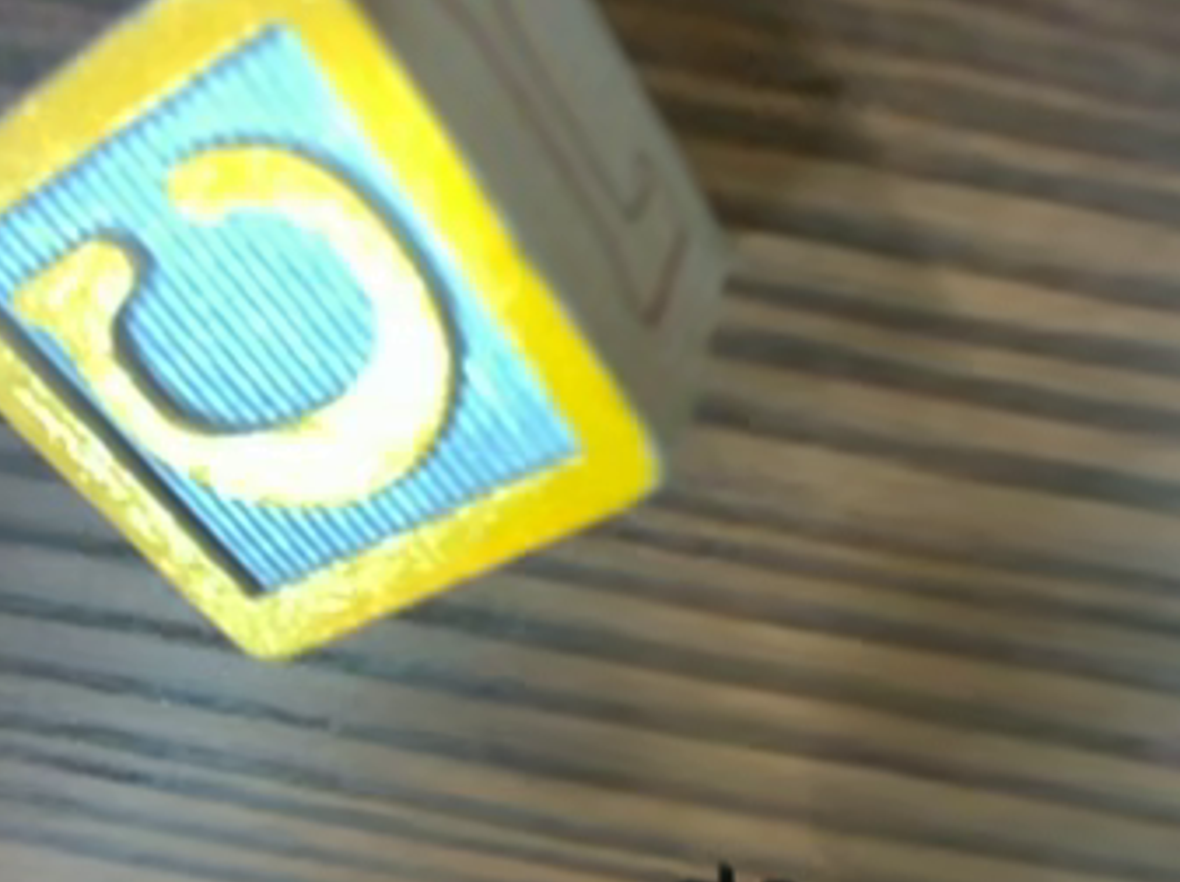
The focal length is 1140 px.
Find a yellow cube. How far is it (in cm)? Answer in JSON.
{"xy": [309, 264], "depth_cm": 5.1}
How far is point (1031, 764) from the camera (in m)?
0.104
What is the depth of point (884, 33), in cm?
7.0
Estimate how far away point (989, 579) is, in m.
0.093
